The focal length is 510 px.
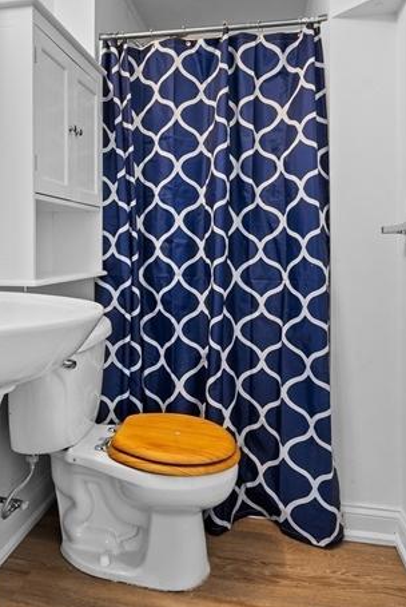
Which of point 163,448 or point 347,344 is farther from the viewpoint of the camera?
point 347,344

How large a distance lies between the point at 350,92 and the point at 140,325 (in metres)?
1.16

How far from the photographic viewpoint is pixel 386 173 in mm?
1841

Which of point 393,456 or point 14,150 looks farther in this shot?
point 393,456

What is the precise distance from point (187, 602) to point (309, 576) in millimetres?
410

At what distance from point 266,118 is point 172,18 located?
4.16 feet

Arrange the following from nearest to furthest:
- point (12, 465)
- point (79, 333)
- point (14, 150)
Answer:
point (79, 333) → point (14, 150) → point (12, 465)

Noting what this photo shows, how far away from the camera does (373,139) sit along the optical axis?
1832 millimetres

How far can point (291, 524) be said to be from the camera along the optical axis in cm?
193

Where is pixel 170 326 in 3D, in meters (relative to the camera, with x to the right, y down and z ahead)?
(-0.13, 0.08, 1.97)

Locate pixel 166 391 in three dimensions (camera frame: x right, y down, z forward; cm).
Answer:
(-15, 33, 201)

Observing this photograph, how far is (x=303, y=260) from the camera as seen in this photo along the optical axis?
1.87m

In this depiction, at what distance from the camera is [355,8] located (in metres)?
1.73

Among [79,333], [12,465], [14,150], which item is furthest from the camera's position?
[12,465]

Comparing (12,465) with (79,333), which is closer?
(79,333)

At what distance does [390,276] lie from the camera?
1.87 meters

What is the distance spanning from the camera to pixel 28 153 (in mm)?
1451

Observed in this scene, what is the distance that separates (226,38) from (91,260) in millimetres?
988

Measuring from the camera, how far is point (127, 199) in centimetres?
196

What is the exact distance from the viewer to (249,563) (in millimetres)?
1781

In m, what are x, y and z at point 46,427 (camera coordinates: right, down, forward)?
(-0.48, 0.37, 1.57)

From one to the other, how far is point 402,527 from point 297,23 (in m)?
1.80

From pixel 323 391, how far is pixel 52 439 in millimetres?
940
